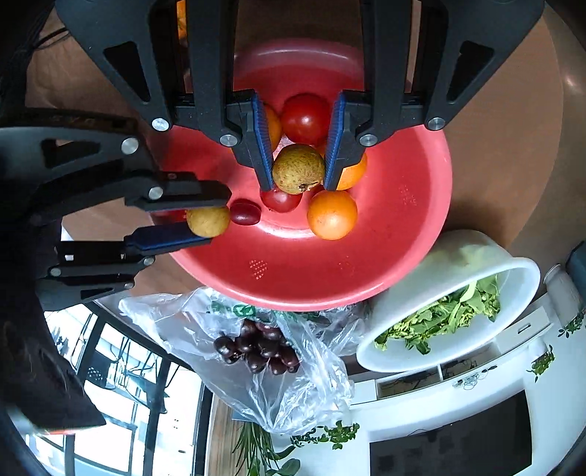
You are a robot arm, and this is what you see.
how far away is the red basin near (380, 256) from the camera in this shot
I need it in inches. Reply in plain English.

It's roughly 7 inches from the lens.

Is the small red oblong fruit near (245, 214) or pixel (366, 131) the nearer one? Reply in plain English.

The nearer one is pixel (366, 131).

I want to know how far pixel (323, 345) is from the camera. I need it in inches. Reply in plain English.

Around 8 inches.

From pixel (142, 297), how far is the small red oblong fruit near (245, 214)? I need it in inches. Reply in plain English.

roughly 6 inches

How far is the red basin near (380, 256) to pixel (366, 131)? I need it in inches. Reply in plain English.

Just about 5 inches.

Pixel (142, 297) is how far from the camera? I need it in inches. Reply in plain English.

About 8 inches.

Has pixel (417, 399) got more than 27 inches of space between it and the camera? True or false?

true

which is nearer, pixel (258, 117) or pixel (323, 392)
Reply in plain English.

I'd say pixel (258, 117).

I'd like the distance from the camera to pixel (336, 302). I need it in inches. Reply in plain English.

Close to 7 inches.

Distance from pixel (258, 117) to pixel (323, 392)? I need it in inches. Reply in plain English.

Best guess: 10 inches.

